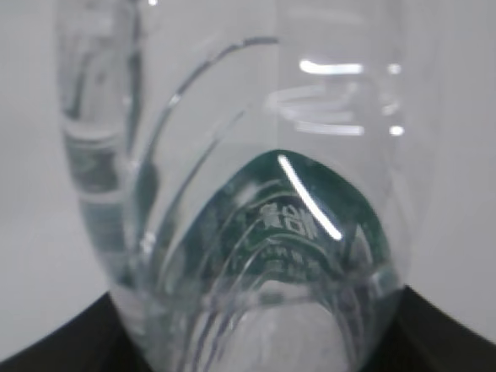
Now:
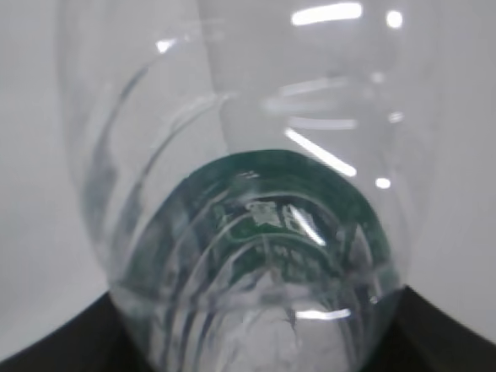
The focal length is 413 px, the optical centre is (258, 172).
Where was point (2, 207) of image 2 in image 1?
out of view
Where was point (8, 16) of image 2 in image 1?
out of view
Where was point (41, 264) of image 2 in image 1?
out of view
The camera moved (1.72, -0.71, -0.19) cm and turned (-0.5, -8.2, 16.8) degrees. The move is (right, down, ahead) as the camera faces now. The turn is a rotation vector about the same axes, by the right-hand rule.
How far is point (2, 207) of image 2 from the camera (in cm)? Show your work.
Same point in image 1: out of view, so can't triangulate
Depth by eye ≈ 27.9 cm
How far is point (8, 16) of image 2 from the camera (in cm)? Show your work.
Same point in image 1: out of view, so can't triangulate
Depth by eye ≈ 30.9 cm
